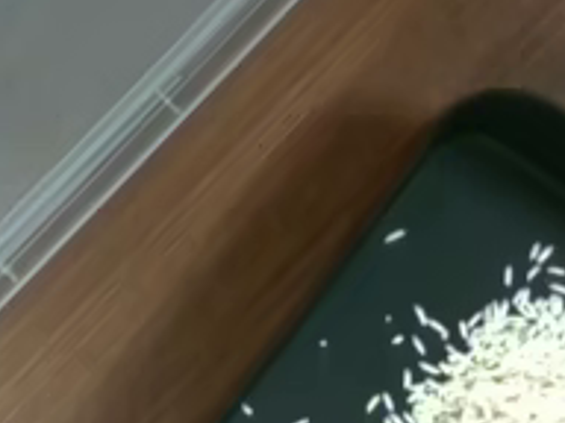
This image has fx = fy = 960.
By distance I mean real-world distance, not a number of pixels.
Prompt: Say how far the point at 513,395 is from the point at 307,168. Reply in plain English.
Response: About 0.100 m.

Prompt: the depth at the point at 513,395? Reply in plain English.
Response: The depth is 0.346 m.

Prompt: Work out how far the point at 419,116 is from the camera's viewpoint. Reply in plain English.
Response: The point at 419,116 sits about 0.350 m away.

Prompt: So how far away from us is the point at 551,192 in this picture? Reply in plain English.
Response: Close to 0.350 m.

